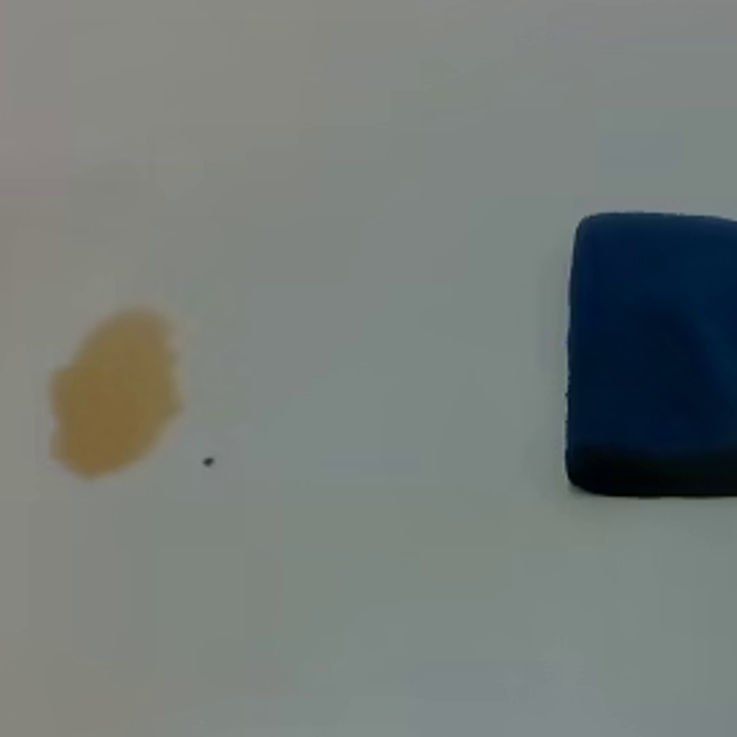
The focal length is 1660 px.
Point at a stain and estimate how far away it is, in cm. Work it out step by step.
Location: (113, 397)
Edge pixels: (52, 400), (176, 385)
Apparent size = sqrt((176 - 52)**2 + (400 - 385)**2) = 125 px
Real size ~ 4.6 cm
Depth = focal length * real size / apparent size = 1660 * 4.6 / 125 = 61.1 cm
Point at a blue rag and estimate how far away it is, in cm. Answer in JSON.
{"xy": [713, 369], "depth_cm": 59.5}
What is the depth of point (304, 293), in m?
0.639
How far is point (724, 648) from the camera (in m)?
0.546
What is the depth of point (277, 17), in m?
0.726
